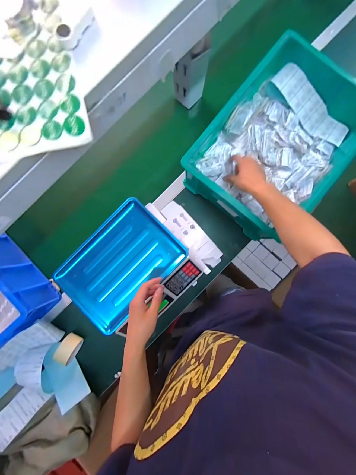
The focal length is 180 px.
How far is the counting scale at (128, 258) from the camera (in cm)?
57.9
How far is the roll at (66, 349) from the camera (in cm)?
59.1
